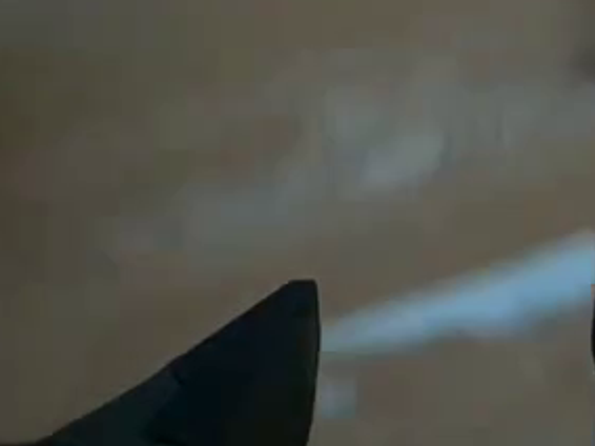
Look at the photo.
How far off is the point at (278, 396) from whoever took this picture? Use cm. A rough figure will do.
The camera is 8 cm from the point at (278, 396).
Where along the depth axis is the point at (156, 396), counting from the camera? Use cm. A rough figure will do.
7 cm from the camera.
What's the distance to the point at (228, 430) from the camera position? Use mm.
Its depth is about 66 mm.
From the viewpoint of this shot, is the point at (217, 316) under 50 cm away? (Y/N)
Y.
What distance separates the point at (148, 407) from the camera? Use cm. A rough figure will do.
I'd say 7 cm.
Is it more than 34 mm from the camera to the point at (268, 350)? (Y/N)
Y.
